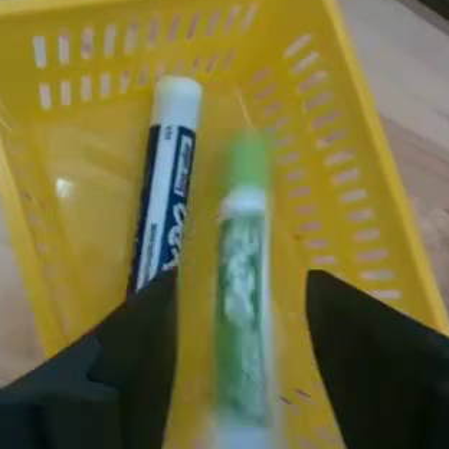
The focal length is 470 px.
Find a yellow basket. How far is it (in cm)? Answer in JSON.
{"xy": [66, 52], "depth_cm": 14.1}
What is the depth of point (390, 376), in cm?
7.0
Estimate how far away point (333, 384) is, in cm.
9.2
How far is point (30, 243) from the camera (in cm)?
11.1
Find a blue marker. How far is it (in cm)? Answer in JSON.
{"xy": [177, 92], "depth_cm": 16.8}
